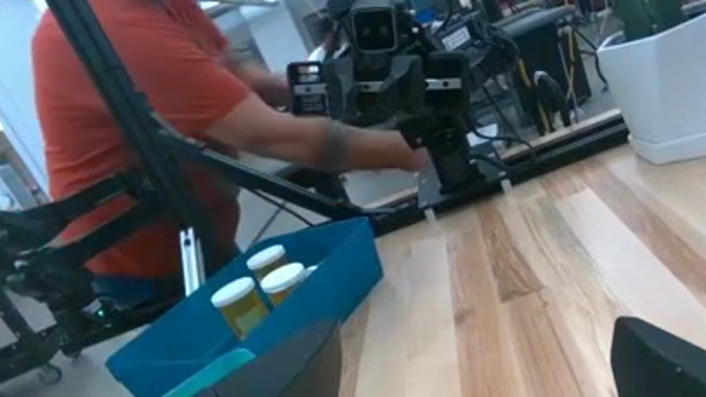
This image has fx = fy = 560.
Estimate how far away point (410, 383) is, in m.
0.44
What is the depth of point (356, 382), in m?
0.47
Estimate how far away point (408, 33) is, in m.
0.60
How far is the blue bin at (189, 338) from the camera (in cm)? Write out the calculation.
Real size ≈ 29.2 cm
Opposite edges: (108, 365), (376, 249)
Size in the image = √((376 − 108)² + (365 − 249)²) = 292 px
Depth = focal length × real size / size in the image = 560 × 29.2 / 292 = 56.0 cm
